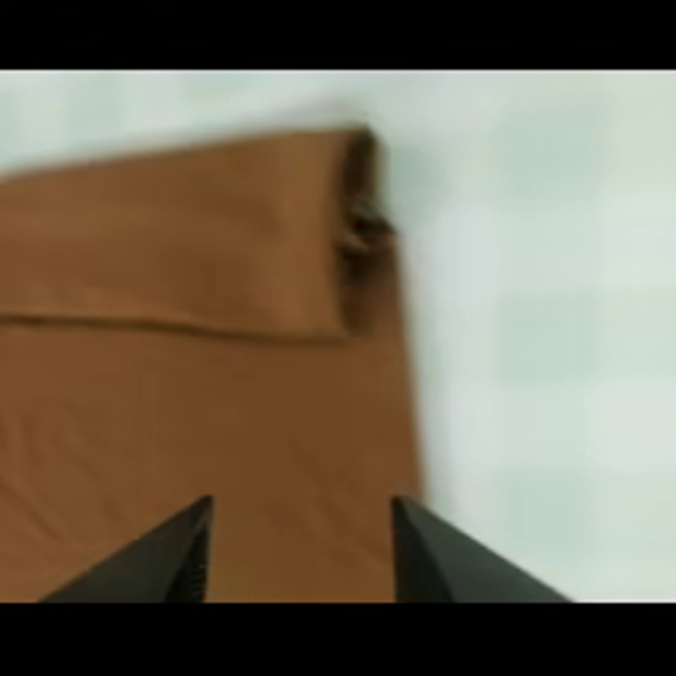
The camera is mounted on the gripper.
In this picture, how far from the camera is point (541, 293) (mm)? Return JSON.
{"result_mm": 305}
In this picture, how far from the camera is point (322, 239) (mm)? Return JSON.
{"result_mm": 332}
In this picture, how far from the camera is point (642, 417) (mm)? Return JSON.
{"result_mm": 296}
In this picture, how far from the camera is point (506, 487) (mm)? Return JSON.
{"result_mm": 324}
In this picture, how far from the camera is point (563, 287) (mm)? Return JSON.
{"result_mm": 301}
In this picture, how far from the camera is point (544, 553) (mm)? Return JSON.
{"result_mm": 321}
